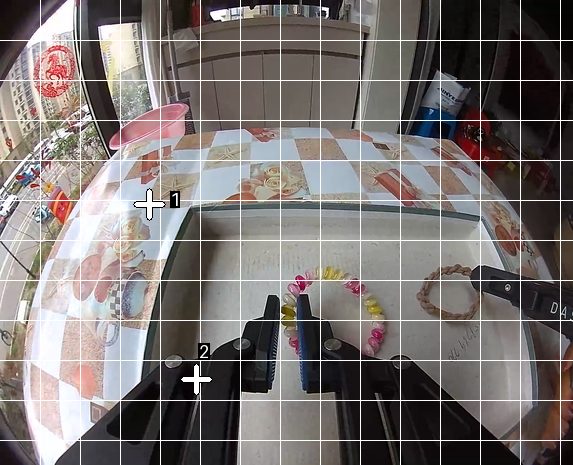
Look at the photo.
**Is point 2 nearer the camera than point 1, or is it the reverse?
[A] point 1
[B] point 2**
[B] point 2

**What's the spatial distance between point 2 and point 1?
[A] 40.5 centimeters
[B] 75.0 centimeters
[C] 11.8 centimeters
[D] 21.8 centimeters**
[D] 21.8 centimeters

